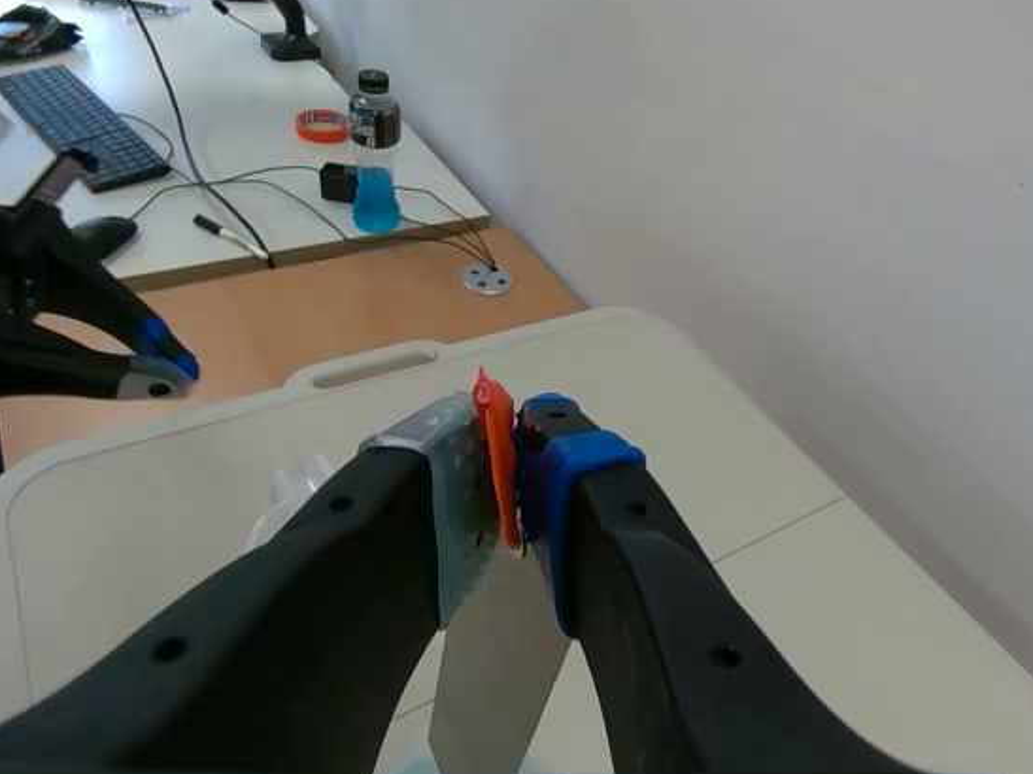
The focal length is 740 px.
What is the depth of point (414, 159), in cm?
124.6
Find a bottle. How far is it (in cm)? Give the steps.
Position in the image: (374, 117)
Edge pixels: (375, 70), (375, 233)
Apparent size = 233 - 70 = 163 px
Actual size ≈ 22.6 cm
Distance from the camera = focal length · actual size / apparent size = 740 · 22.6 / 163 = 102.6 cm
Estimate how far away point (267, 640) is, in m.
0.069
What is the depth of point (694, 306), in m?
0.863
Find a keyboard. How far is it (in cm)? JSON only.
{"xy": [65, 112], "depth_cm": 114.6}
